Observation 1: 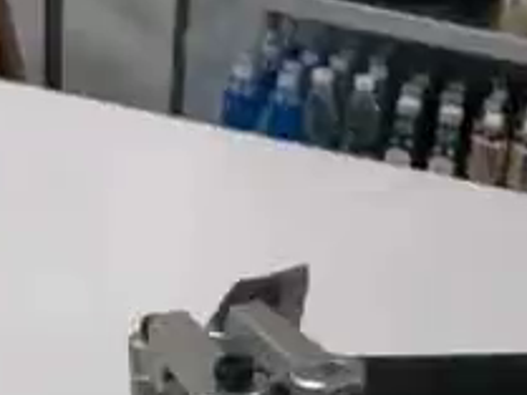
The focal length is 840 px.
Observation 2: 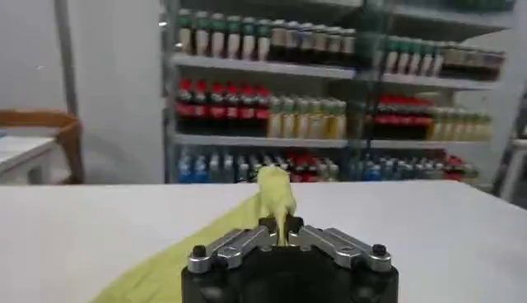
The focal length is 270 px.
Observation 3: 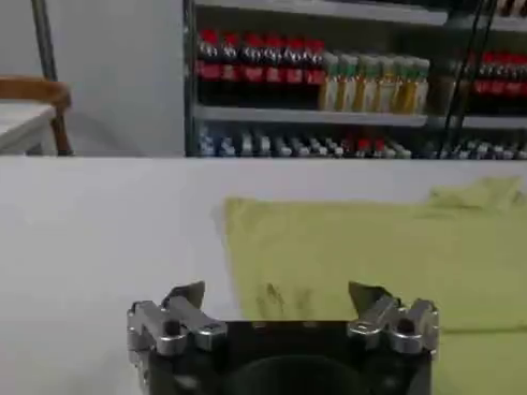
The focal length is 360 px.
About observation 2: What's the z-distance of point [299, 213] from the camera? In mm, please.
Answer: 512
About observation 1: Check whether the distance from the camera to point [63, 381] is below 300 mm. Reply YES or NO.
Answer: NO
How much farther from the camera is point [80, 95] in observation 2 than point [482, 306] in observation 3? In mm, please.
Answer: 1377
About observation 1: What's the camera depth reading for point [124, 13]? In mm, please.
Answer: 2159
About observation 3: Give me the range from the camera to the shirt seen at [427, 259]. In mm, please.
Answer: 339
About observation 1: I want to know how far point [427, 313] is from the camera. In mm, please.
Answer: 475
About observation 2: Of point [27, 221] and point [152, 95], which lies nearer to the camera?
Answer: point [27, 221]
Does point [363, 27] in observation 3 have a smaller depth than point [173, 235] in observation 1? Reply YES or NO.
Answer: NO
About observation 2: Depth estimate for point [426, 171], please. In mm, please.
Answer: 1632
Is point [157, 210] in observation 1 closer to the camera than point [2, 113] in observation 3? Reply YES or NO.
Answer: YES
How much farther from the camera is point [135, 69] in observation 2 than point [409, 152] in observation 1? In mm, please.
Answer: 253
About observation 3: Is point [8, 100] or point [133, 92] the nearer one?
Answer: point [8, 100]
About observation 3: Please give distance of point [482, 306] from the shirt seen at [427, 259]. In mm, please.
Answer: 66
